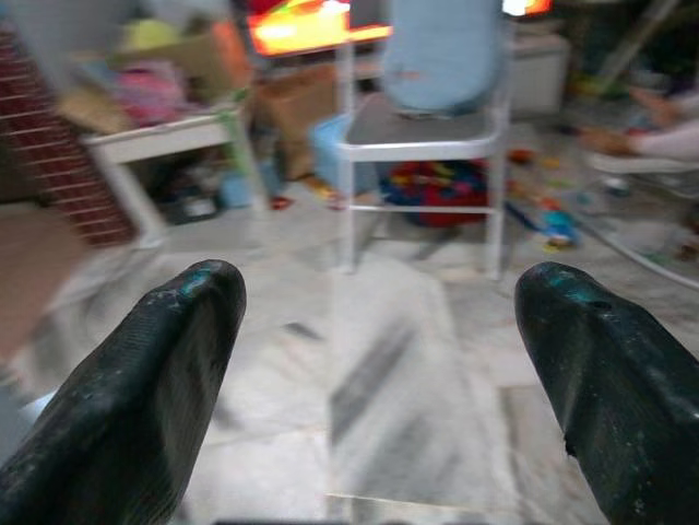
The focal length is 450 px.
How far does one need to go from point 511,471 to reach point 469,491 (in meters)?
0.092

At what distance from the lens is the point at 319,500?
870 mm

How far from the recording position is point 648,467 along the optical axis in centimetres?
6.1

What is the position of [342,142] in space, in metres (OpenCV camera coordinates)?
(-0.036, -0.292, 1.091)

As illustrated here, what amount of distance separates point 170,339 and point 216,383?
26mm

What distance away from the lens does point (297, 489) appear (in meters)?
0.891

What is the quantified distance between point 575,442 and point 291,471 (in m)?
0.946

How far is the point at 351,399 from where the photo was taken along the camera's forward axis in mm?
1010

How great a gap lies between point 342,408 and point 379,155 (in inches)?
23.25

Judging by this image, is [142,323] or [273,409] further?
[273,409]

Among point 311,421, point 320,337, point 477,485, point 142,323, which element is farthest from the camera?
point 320,337

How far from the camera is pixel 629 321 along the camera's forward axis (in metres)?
0.069

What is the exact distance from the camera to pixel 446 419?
3.099 ft

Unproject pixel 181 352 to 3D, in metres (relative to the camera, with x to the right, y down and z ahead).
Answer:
(-0.027, 0.014, 0.069)

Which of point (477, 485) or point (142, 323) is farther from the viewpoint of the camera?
point (477, 485)

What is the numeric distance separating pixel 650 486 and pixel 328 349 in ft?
3.555

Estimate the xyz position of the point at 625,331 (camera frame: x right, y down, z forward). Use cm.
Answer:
(4.1, 1.1, 6.8)

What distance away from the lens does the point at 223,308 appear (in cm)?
8.8

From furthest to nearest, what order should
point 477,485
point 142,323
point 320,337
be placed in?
point 320,337, point 477,485, point 142,323

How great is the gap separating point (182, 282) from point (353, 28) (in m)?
1.265

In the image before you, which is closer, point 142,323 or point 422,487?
point 142,323

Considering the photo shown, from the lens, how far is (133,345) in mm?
64

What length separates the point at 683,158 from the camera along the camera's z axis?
40.29 inches
